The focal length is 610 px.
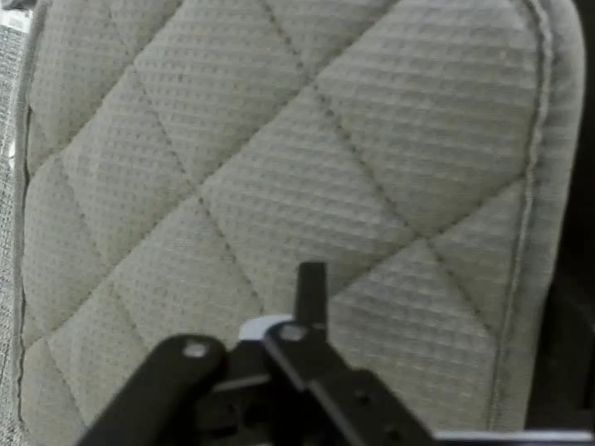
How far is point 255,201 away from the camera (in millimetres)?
180

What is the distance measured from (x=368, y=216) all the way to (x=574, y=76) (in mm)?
61

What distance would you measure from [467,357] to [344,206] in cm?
5.2

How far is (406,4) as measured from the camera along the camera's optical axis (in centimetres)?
15.7

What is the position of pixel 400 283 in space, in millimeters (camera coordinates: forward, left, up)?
(162, -28, -16)

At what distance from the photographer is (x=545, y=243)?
14.8cm

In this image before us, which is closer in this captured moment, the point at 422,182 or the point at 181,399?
the point at 181,399

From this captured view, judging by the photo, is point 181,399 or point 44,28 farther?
point 44,28

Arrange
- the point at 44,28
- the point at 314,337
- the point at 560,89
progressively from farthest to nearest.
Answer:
the point at 44,28
the point at 560,89
the point at 314,337

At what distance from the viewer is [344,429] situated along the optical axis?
87mm

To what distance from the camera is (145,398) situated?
4.00 inches

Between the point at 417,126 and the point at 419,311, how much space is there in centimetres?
4.9

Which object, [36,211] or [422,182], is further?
[36,211]

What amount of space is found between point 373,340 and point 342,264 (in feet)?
0.075

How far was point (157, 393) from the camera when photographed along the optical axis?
0.103 m

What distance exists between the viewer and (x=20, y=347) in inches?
9.11

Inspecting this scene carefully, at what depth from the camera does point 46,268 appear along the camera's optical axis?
221 mm

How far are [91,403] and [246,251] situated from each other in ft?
0.285

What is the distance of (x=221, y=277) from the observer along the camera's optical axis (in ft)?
0.616

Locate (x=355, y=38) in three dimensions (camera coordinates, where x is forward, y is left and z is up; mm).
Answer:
(163, -16, 49)

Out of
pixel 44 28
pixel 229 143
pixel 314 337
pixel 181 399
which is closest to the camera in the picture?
pixel 181 399

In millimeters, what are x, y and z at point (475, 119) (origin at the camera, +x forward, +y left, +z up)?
(150, -44, 26)

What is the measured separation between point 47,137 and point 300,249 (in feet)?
0.353
